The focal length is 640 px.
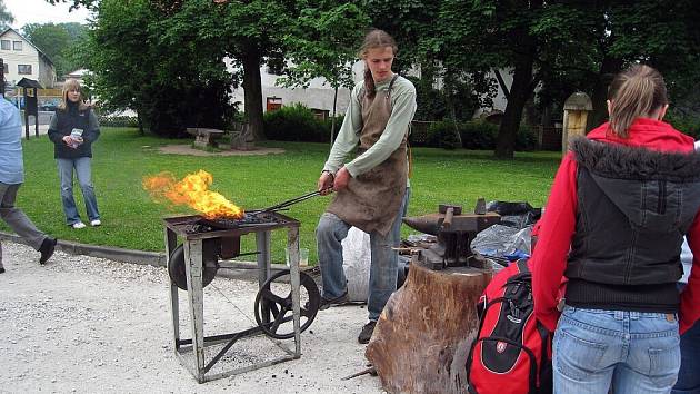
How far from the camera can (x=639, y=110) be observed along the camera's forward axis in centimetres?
212

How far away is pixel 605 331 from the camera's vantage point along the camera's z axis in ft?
6.97

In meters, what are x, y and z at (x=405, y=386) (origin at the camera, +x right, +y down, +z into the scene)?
(0.31, 1.08, 3.62)

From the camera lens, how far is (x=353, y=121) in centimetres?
426

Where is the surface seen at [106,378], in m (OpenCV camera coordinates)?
(-1.47, 1.10, 3.84)

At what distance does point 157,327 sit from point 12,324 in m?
1.08

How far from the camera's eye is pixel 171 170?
44.0 ft

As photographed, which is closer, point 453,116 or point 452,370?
point 452,370

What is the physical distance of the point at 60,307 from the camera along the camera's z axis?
16.8 ft

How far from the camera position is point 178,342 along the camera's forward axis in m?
4.21

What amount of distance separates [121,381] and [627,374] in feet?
9.41

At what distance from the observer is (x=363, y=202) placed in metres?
4.10

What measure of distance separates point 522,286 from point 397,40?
15.4m

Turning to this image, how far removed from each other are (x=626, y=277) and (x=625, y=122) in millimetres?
516

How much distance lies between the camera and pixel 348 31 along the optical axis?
15883 mm

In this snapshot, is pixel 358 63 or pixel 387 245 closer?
pixel 387 245

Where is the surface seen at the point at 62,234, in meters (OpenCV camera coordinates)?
(-3.23, 0.42, 7.16)

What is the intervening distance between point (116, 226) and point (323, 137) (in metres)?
18.4

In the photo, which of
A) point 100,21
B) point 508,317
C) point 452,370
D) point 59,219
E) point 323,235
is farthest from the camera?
point 100,21

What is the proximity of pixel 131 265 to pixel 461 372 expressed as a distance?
160 inches

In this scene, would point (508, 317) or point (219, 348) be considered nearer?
point (508, 317)

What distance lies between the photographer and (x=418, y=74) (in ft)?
99.6

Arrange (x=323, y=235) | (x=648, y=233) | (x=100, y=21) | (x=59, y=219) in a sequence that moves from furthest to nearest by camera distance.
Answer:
(x=100, y=21)
(x=59, y=219)
(x=323, y=235)
(x=648, y=233)
